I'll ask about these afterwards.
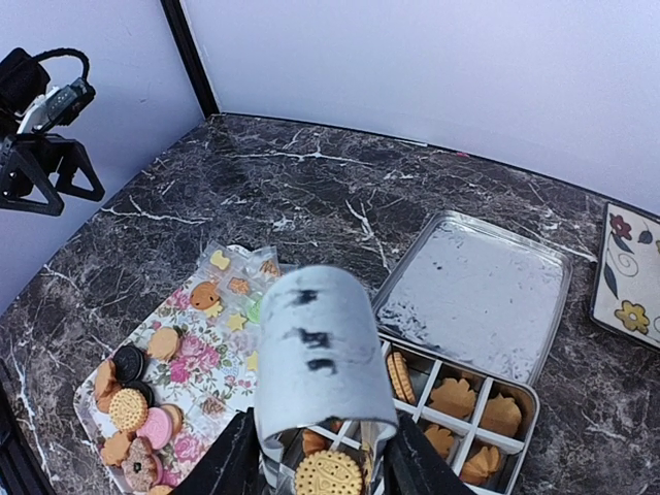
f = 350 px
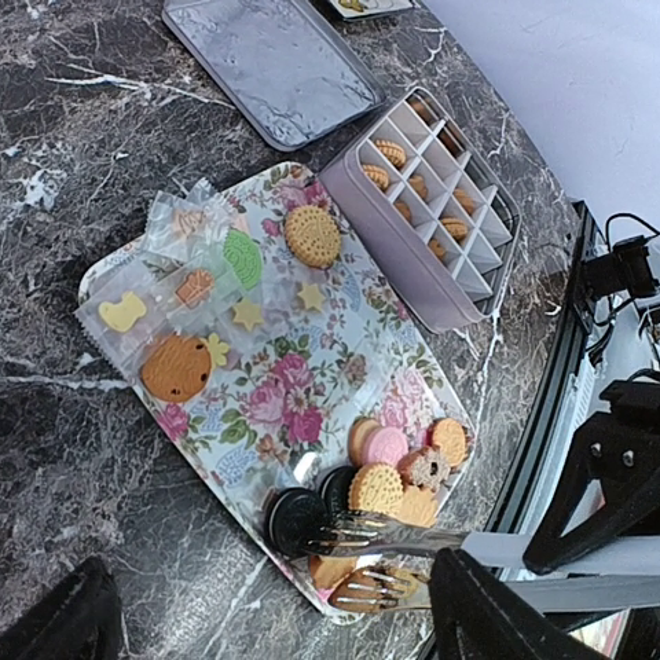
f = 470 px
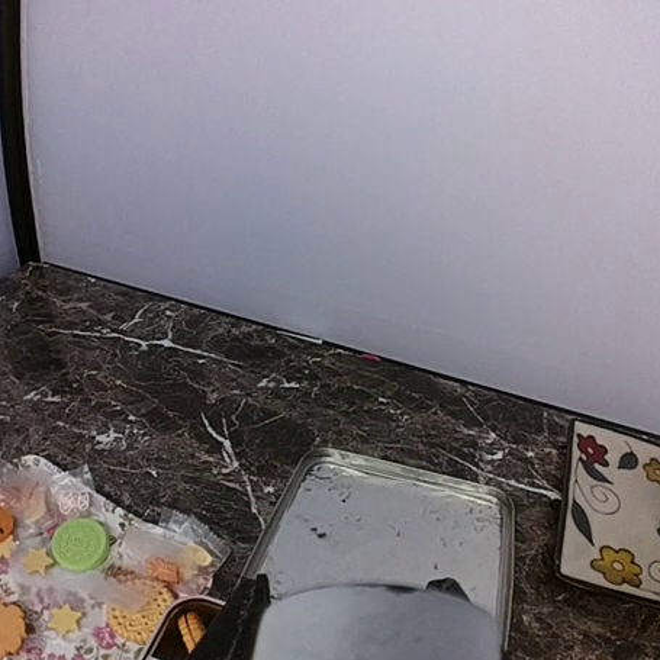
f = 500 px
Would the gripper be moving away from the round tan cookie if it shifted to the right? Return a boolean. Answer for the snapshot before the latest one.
False
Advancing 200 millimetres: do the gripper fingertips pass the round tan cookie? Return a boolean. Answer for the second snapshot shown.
False
